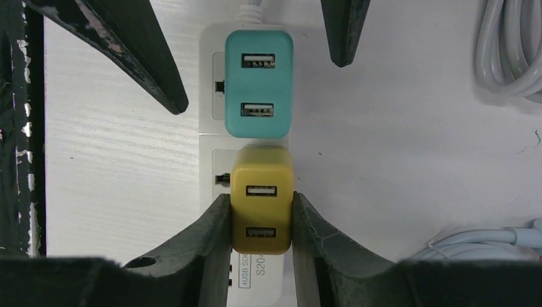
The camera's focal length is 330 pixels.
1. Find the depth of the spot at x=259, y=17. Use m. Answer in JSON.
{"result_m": 0.184}
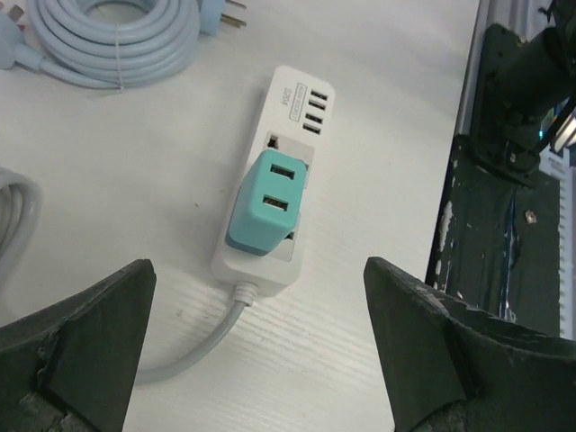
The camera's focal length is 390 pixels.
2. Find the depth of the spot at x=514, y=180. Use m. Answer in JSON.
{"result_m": 0.359}
